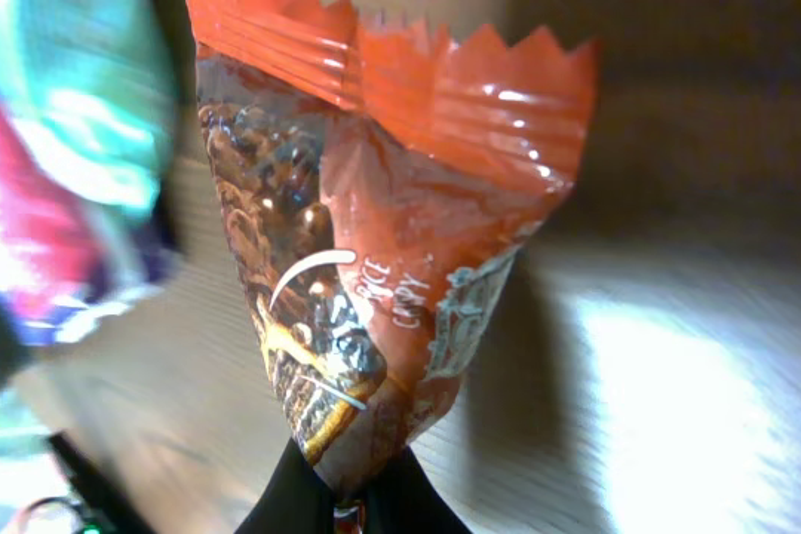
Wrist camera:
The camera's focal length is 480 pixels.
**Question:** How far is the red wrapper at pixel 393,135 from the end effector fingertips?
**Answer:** Looks like 2.4 in.

